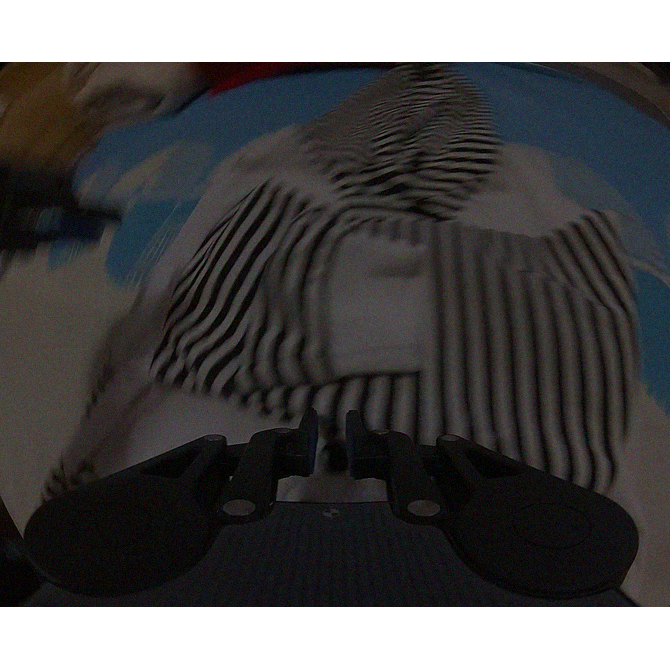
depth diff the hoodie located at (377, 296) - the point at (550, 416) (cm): 6.0
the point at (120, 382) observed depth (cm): 23.7
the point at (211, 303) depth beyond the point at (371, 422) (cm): 6.2
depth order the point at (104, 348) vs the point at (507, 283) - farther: point at (104, 348)
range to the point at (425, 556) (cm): 4.4
